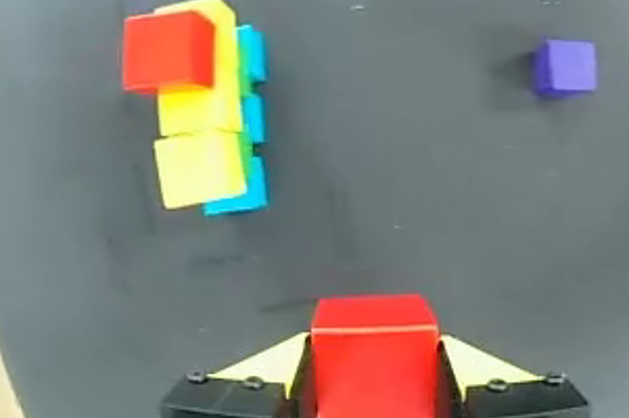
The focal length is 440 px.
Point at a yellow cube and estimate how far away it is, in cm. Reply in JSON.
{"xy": [201, 166], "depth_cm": 18.0}
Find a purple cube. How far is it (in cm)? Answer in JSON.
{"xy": [565, 61], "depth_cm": 23.5}
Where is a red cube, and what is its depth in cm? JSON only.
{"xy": [166, 49], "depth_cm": 14.9}
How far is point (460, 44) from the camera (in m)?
0.266
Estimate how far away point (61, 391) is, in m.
0.275
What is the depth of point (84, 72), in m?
0.266
